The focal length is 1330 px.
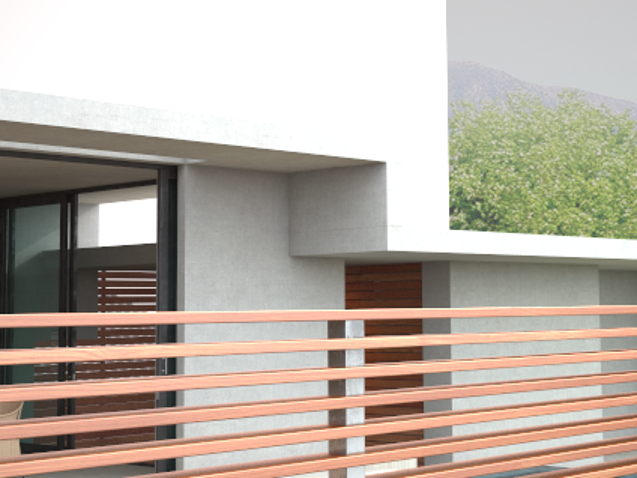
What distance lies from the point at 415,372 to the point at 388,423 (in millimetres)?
194

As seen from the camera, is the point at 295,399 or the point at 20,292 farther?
the point at 20,292

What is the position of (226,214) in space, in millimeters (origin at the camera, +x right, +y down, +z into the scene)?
(-965, -266, 14192)

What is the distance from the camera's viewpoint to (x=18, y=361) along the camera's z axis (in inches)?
126

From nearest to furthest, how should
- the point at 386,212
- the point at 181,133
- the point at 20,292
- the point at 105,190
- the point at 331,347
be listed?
the point at 331,347
the point at 181,133
the point at 386,212
the point at 105,190
the point at 20,292

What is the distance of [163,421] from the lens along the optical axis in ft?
11.4

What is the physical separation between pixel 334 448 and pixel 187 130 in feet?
26.9

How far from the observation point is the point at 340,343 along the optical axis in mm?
3929

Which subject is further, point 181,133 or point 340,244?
point 340,244

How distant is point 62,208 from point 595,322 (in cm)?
758

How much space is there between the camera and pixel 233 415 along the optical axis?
364 cm

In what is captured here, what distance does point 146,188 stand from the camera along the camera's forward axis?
54.4ft

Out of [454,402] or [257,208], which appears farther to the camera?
[454,402]

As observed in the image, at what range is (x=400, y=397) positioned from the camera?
4.10 meters

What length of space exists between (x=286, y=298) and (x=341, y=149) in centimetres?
218

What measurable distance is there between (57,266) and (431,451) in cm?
1314

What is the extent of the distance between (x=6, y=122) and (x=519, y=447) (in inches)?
360

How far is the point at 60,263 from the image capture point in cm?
1677

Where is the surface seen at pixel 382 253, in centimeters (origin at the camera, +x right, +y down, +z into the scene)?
(69, 15, 1437)

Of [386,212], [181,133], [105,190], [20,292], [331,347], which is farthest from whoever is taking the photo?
[20,292]

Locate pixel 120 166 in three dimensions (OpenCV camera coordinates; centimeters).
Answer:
(-198, -74, 1364)

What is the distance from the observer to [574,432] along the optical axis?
186 inches

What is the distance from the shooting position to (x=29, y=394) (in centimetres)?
322
